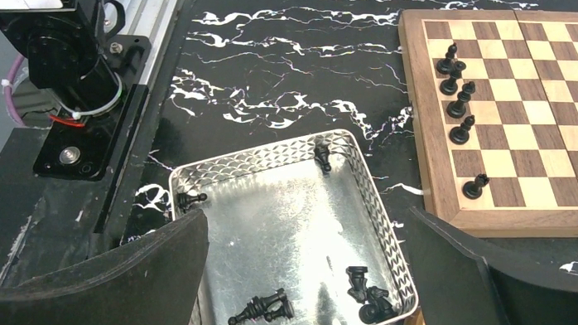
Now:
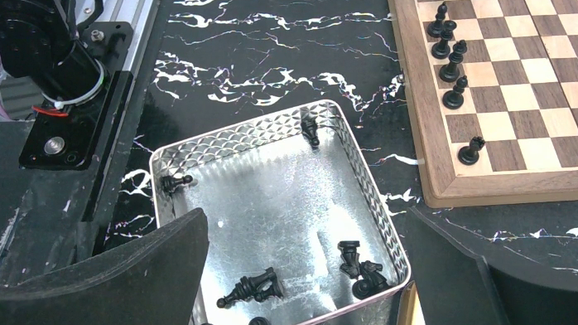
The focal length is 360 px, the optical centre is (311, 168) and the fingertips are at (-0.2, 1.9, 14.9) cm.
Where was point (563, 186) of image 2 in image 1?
[559, 225]
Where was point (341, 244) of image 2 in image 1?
[349, 269]
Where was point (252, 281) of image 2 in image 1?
[264, 301]
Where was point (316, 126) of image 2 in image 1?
[328, 152]
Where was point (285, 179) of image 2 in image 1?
[296, 202]
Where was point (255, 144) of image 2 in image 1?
[269, 166]
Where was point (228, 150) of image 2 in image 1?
[242, 171]
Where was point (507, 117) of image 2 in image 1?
[508, 155]
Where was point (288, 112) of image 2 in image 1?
[304, 138]
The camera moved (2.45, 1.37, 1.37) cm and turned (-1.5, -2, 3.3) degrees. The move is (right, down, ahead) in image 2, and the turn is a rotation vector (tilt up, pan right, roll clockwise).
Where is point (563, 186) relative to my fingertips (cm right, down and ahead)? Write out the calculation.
In image 1: (559, 225)
Lens distortion: small
Without the rotation = (559, 225) rotated by (1.5, 2, -3.3) degrees = (580, 202)
Parallax in x = 580 - 563 = 17 px
Pixels from centre = 580 - 311 = 269 px
Depth = (focal length * move right - pixels from centre * move ahead) / parallax = (360 * 2.45 - 269 * 1.37) / 17 = (882 - 368.53) / 17 = 513.47 / 17 = 30.2 cm
Right of the camera ≈ 21.4 cm
Down from the camera ≈ 1.5 cm
From the fingertips = (right, down, depth) - fingertips = (21.4, 1.5, 30.2) - (-0.2, 1.9, 14.9) = (21.6, -0.4, 15.3) cm
Between the fingers? no
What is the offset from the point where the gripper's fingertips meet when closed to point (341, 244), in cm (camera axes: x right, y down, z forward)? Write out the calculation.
In image 1: (349, 269)
Lens distortion: small
Without the rotation = (349, 269) rotated by (1.5, 2, -3.3) degrees = (367, 257)
Parallax in x = 367 - 341 = 26 px
Pixels from centre = 367 - 311 = 56 px
Depth = (focal length * move right - pixels from centre * move ahead) / parallax = (360 * 2.45 - 56 * 1.37) / 26 = (882 - 76.72) / 26 = 805.28 / 26 = 31.0 cm
Right of the camera = (x - centre x) * depth / focal length = (341 - 311) * 31.0 / 360 = 2.6 cm
Down from the camera = (y - centre y) * depth / focal length = (244 - 168) * 31.0 / 360 = 6.5 cm
From the fingertips = (right, down, depth) - fingertips = (2.6, 6.5, 31.0) - (-0.2, 1.9, 14.9) = (2.8, 4.6, 16.1) cm
Between the fingers? no
